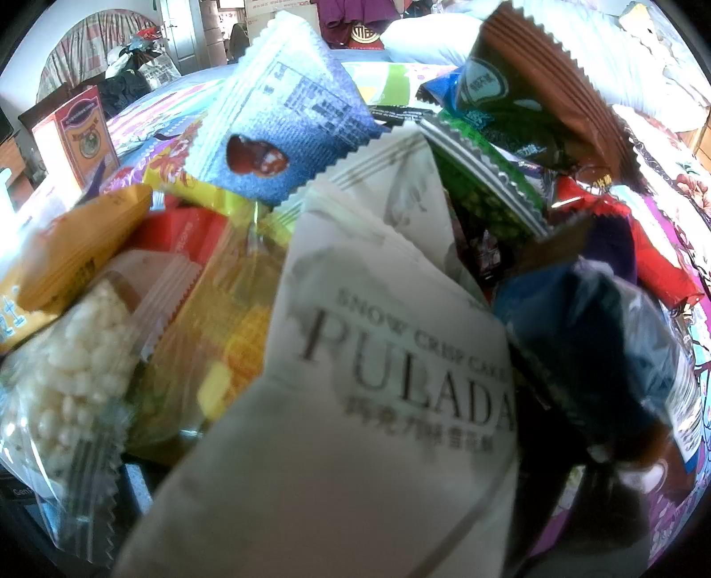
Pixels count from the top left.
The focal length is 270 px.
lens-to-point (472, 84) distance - 2 inches
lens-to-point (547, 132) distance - 2 inches
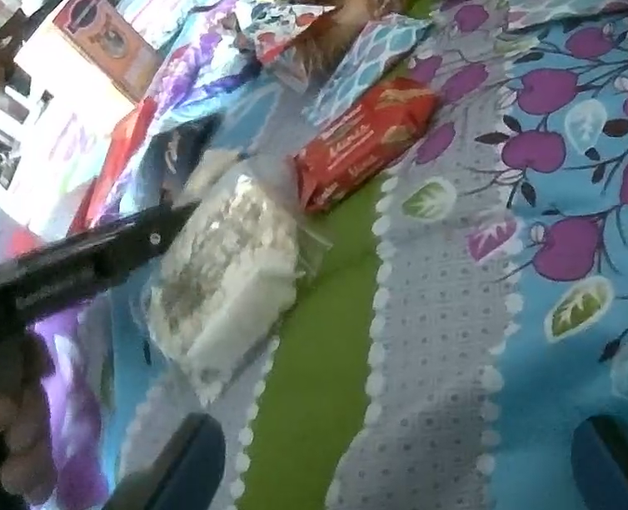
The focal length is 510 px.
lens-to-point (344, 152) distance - 7 inches
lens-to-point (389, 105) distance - 7 inches
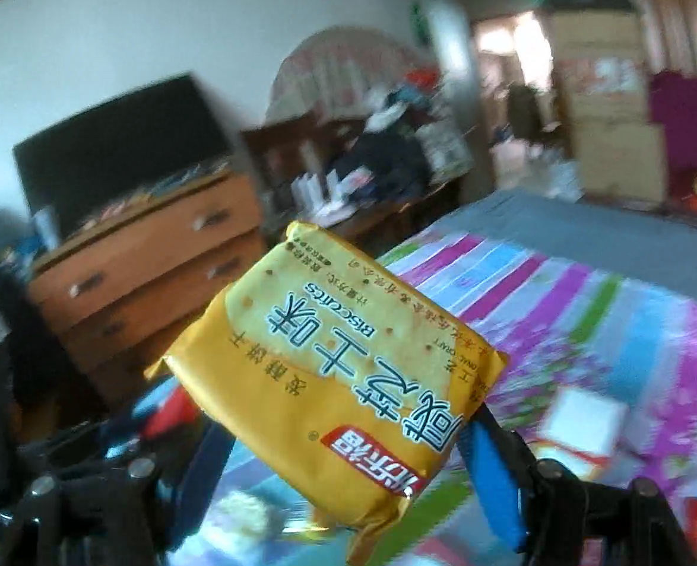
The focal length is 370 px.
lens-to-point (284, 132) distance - 67 inches
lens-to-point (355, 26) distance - 73 inches
